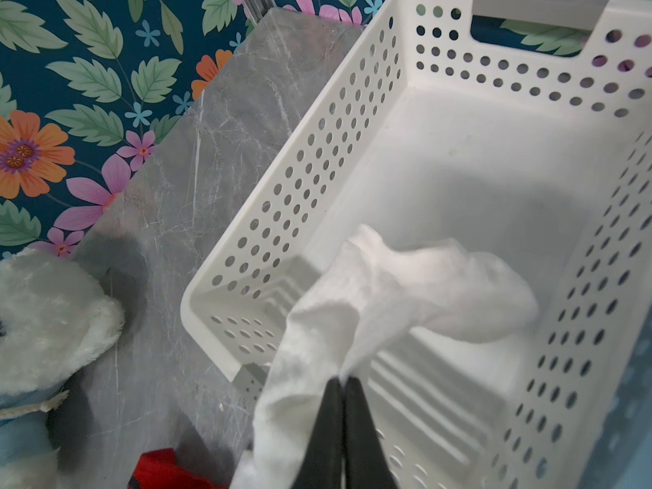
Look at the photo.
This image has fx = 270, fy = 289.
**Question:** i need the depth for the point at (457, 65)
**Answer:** 23.0 centimeters

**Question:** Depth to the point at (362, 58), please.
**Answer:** 20.4 centimeters

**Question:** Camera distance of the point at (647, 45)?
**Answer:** 15.2 centimeters

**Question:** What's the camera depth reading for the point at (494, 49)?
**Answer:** 21.0 centimeters

